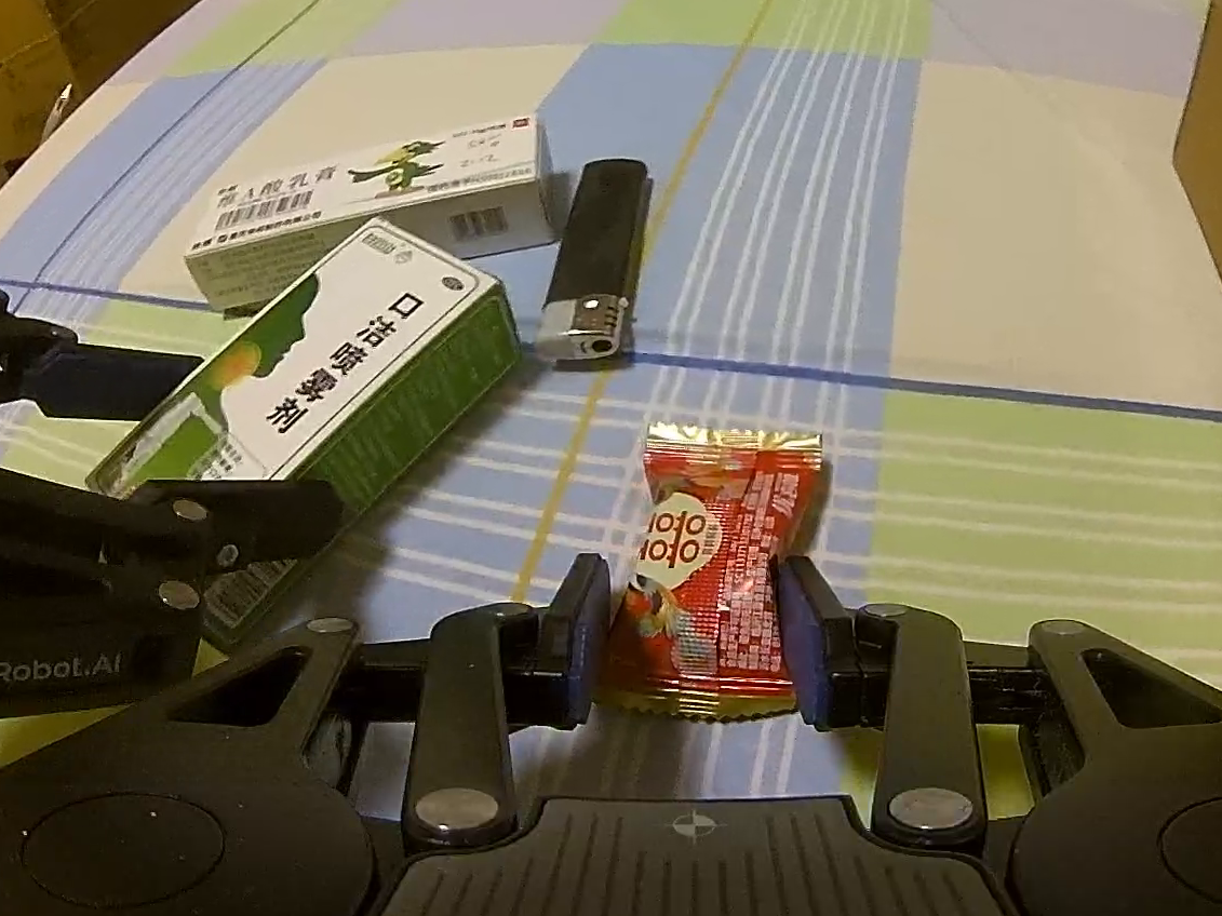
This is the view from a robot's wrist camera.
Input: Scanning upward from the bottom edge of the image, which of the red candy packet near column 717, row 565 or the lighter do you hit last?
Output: the lighter
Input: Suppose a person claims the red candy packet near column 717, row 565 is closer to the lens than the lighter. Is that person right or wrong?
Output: right
